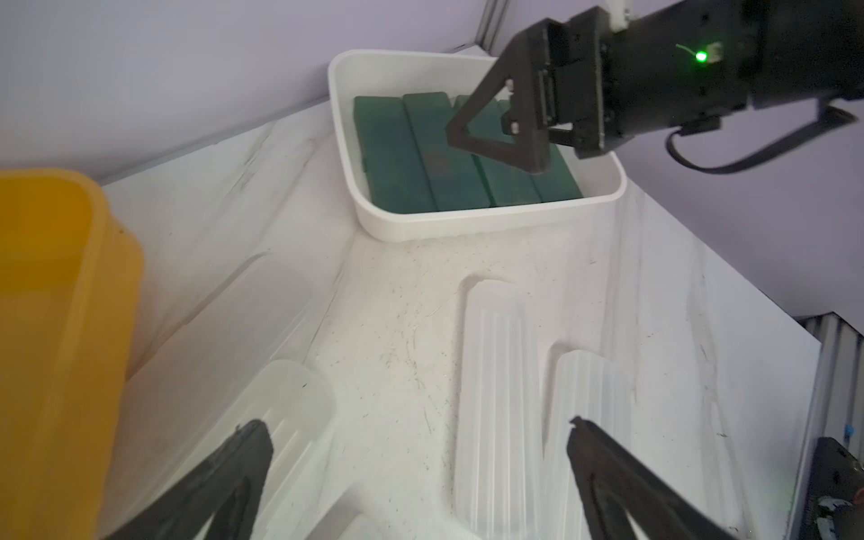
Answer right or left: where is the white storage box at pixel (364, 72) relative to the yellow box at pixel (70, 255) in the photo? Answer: Right
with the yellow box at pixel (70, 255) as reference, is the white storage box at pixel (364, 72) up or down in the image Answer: Up
